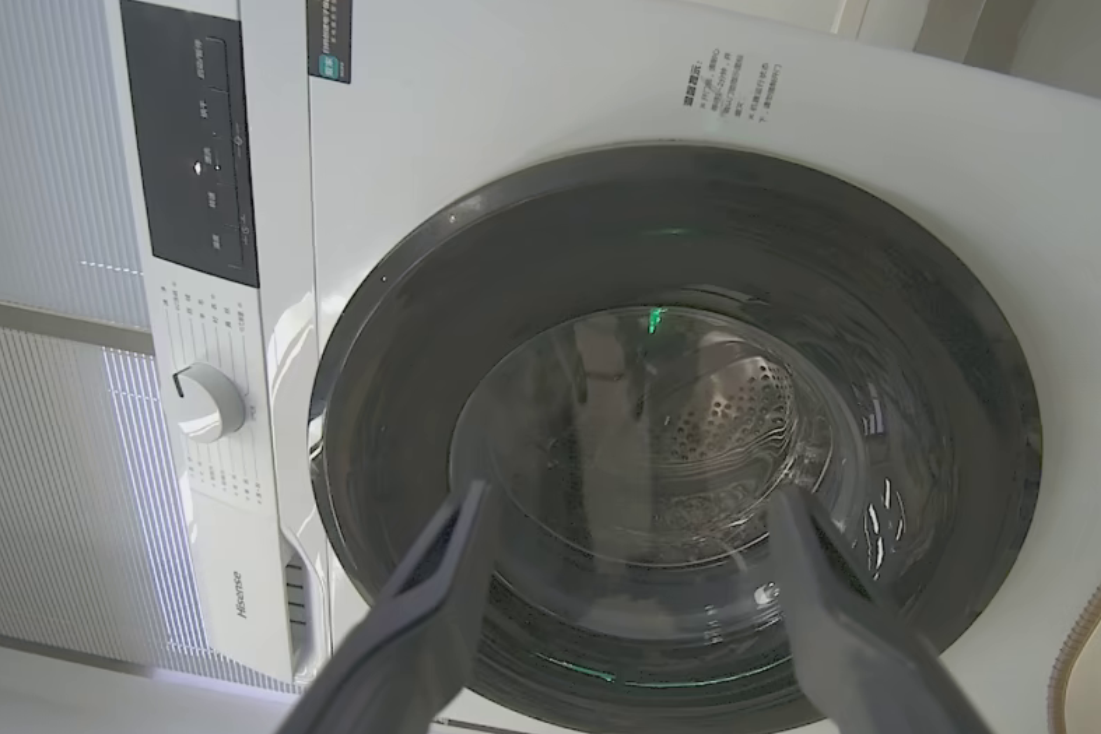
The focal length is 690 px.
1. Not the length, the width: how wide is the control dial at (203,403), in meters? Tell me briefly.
The control dial at (203,403) is roughly 0.05 m across.
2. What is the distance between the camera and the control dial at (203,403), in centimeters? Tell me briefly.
The camera sees the control dial at (203,403) at a depth of 44 cm.
